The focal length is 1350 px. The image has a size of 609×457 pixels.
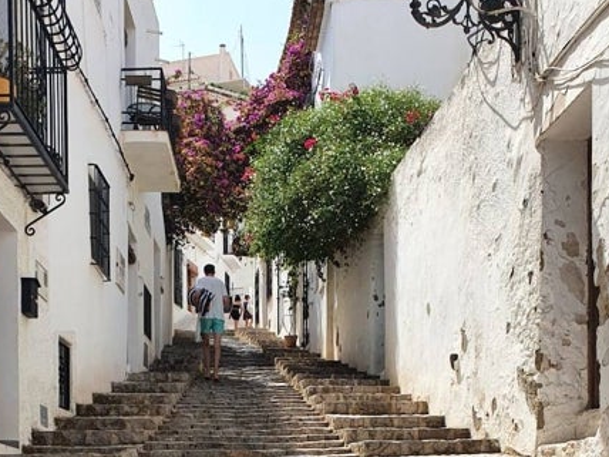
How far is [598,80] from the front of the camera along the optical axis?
707 cm

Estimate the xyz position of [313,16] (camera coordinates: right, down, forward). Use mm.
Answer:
(148, -3397, 21548)

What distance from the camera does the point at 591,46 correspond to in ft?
23.6

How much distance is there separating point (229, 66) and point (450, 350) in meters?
38.5

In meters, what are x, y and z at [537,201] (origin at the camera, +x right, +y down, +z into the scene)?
(1.43, -0.17, 8.31)

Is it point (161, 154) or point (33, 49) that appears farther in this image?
point (161, 154)

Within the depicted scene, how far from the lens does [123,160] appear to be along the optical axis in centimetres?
1666

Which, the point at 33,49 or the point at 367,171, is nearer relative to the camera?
the point at 33,49

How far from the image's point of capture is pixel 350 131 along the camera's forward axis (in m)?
16.9

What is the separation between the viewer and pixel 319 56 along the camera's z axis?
2257 cm

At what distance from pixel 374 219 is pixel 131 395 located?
14.1 feet

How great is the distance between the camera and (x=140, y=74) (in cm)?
1754

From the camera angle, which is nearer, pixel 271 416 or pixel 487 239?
pixel 487 239

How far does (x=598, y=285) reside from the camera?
23.6 feet

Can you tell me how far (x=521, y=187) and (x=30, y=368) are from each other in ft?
12.7

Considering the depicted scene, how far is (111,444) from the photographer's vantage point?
9.80 metres

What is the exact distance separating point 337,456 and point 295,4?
15848 millimetres

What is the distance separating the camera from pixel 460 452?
909 centimetres

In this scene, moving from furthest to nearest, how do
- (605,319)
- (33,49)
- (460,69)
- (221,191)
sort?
(221,191) > (460,69) > (33,49) > (605,319)

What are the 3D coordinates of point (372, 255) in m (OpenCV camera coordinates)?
(0.81, 0.32, 16.08)

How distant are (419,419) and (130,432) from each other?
2334 mm

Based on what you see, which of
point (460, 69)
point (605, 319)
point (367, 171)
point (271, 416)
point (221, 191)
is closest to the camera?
point (605, 319)

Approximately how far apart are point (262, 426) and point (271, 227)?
5.95 meters
